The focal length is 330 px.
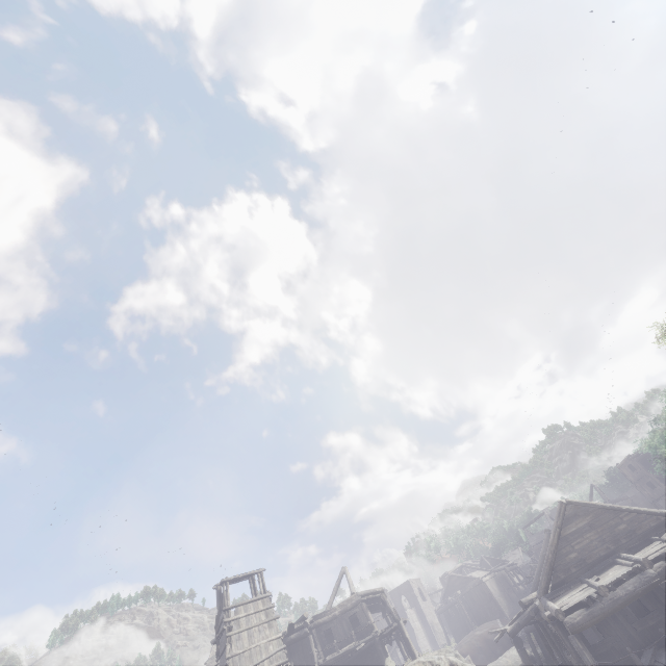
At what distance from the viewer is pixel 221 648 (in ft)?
73.6

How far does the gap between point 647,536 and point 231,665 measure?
24.7 metres

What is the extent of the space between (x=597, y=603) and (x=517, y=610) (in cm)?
5111

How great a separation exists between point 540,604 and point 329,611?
63.6 ft

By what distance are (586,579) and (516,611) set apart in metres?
49.3

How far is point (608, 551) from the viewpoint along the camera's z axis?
17328 mm

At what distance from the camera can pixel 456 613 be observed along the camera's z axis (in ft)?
180

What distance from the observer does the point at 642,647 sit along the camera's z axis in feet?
48.3

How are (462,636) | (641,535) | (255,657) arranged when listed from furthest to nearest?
(462,636) > (255,657) > (641,535)

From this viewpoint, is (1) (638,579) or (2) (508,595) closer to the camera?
(1) (638,579)

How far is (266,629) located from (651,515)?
946 inches

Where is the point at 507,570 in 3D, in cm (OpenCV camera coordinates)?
(2931, 3999, 5600)

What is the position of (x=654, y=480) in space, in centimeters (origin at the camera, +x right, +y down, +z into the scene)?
(4624, 2121, 4797)

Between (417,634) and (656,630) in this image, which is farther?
(417,634)

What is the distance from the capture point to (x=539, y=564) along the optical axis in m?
24.7

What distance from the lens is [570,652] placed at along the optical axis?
15.3 m

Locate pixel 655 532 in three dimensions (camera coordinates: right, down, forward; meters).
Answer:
(16.53, 10.23, 17.09)

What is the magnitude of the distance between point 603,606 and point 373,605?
25.8 m

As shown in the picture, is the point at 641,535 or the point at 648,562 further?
the point at 641,535

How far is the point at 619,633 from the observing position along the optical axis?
15.3 meters

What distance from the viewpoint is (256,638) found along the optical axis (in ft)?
71.4

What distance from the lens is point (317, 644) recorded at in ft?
91.0

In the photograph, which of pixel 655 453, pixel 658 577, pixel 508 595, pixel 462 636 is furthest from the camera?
pixel 508 595
